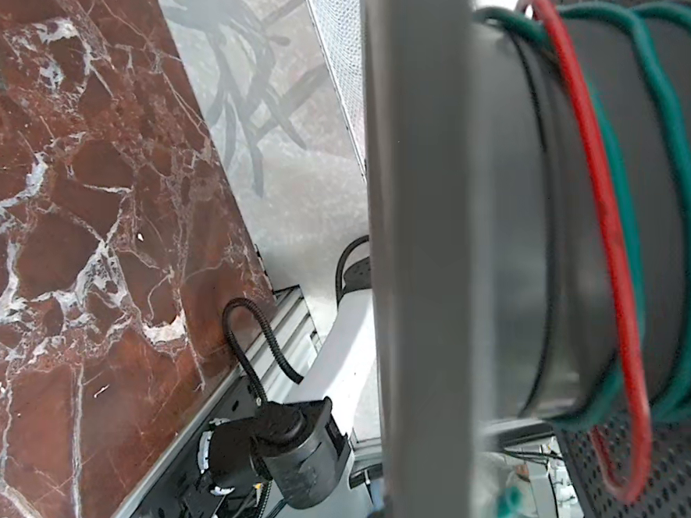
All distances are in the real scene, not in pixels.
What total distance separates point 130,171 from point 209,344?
19.7cm

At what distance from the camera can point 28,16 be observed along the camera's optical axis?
0.503m

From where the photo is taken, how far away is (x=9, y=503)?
1.315 feet

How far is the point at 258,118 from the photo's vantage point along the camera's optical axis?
0.785 m

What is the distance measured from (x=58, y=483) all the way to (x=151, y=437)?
99 mm

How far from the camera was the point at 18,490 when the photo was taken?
40.8 cm

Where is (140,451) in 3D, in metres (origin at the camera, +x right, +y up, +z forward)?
(-0.179, -0.161, 0.512)

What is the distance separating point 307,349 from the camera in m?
0.843

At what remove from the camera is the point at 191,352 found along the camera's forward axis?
602 millimetres

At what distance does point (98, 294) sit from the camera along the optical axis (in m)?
0.506

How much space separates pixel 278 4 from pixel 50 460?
1.854ft

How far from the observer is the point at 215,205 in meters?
0.706

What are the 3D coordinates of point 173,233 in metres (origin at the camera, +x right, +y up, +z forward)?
(-0.186, 0.028, 0.618)

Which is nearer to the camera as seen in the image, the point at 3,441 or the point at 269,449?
the point at 3,441

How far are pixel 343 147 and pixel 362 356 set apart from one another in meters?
0.299

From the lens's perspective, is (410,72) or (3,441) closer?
(410,72)

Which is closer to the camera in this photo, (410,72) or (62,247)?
(410,72)

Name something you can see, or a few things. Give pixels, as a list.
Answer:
- teal-green cable [690, 224]
- red wire [600, 176]
